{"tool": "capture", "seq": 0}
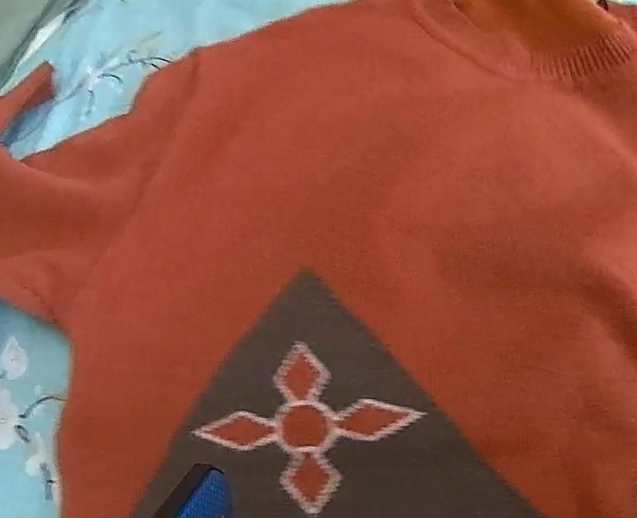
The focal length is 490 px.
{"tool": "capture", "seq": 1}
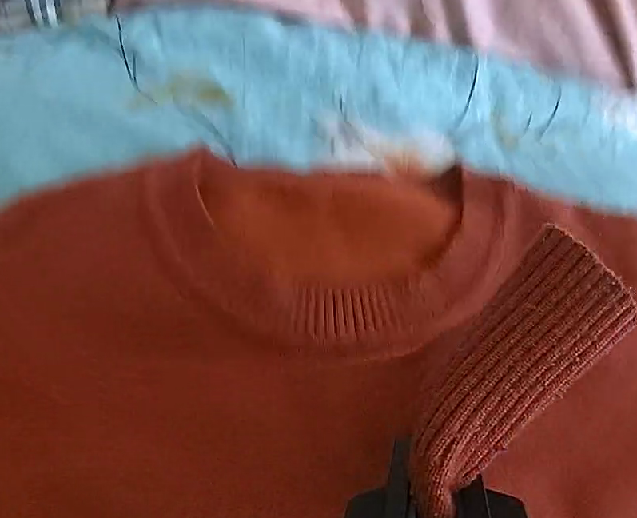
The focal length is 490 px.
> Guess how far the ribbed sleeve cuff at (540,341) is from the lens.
79 mm.
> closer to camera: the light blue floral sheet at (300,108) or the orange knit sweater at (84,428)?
The orange knit sweater.
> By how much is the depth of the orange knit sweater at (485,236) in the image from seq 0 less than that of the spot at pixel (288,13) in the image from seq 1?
155 mm.
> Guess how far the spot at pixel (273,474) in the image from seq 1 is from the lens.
147 mm.
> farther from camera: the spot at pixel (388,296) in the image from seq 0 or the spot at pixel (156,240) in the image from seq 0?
The spot at pixel (156,240) in the image from seq 0.
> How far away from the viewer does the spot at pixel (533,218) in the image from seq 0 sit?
189 mm.
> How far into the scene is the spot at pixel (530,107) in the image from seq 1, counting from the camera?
332 mm.
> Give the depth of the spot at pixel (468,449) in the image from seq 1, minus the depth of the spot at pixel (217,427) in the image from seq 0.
-80 mm.
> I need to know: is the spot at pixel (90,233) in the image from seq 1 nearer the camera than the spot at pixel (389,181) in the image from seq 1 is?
Yes.
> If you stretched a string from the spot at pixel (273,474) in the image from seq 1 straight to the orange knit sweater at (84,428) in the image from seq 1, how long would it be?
68 mm.
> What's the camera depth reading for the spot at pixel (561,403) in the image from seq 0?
145 mm.
